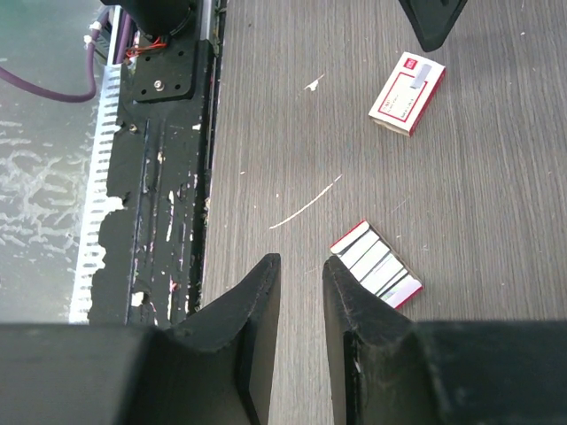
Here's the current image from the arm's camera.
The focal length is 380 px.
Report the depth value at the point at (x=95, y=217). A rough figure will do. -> About 400 mm
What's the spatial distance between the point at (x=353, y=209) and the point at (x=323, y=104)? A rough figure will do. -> About 106 mm
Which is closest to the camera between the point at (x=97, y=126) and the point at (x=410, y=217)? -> The point at (x=410, y=217)
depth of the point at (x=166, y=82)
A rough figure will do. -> About 409 mm
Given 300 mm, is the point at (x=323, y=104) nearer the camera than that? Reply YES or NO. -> NO
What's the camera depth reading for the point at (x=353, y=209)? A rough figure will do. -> About 327 mm
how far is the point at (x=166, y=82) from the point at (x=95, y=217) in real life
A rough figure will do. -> About 157 mm
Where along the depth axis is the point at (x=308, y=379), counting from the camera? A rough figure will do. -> About 305 mm
